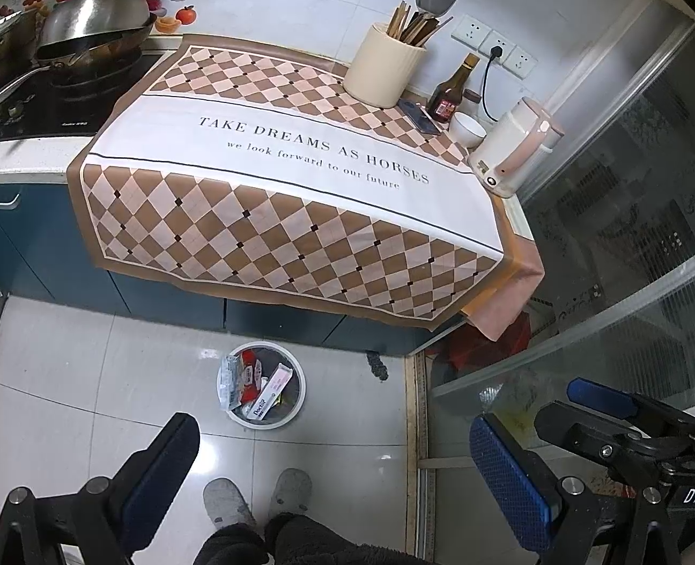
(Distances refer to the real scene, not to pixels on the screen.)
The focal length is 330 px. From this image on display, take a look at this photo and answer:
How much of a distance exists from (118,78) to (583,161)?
1192 millimetres

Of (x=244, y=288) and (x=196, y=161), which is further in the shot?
(x=244, y=288)

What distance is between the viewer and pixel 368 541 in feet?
2.857

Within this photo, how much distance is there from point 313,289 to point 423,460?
79.8 cm

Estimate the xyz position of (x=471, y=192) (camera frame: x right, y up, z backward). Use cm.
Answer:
(28.8, 21.4, -70.5)

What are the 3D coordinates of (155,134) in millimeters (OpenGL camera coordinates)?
(-338, 276, -469)

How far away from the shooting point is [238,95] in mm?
604

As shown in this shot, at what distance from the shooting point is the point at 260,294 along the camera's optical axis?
2.242 feet

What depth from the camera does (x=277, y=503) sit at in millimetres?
827

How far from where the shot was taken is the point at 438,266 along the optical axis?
2.099 feet

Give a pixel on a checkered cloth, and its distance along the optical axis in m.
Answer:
(298,207), 0.509 m

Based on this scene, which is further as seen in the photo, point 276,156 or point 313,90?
point 313,90

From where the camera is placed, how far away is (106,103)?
475 millimetres

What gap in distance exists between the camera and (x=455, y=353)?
116.8cm

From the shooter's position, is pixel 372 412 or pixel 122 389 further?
pixel 372 412

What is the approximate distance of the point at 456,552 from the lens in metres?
0.779

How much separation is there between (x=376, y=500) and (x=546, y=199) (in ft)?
3.770

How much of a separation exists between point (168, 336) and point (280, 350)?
446mm
